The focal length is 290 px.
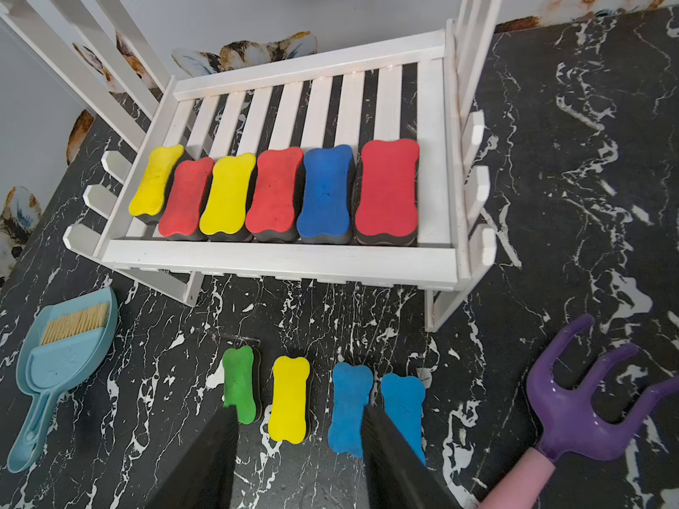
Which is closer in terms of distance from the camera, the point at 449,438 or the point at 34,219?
the point at 449,438

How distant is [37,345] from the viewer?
34.8cm

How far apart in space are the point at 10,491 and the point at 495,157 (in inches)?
27.36

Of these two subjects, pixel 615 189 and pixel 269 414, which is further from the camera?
pixel 615 189

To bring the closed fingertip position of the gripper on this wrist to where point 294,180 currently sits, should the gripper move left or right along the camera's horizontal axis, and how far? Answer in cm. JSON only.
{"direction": "left", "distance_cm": 2.1}

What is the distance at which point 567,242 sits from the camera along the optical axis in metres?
0.32

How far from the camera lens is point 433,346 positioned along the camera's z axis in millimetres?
294

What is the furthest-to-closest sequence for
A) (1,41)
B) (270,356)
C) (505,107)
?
(1,41) > (505,107) > (270,356)

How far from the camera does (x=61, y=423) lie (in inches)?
12.32

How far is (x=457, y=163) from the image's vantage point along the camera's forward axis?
0.645 ft

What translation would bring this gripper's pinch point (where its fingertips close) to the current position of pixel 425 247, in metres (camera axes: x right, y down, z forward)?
(0.067, -0.056, 0.100)

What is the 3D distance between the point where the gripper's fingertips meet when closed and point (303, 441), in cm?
21.7

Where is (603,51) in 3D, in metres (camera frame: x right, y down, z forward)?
(0.315, -0.229, 0.399)

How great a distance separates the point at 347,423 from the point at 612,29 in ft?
1.77

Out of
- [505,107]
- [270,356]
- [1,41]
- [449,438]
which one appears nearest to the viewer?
[449,438]

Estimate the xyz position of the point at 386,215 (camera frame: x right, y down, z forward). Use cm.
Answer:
(2.8, -2.3, 18.4)

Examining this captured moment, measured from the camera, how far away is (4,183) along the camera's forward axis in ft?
1.53

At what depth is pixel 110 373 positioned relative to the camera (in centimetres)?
33.0

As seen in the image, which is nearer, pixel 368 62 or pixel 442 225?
pixel 442 225

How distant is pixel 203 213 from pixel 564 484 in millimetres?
342

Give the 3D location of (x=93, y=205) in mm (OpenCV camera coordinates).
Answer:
(-213, -39, 219)

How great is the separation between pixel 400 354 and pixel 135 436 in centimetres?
31.0

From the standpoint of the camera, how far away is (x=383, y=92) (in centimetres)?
25.7

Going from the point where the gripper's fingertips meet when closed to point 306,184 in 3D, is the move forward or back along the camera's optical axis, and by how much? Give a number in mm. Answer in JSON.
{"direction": "forward", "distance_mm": 108}

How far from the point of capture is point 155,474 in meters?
0.28

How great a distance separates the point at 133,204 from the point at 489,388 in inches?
13.71

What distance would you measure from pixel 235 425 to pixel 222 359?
0.23m
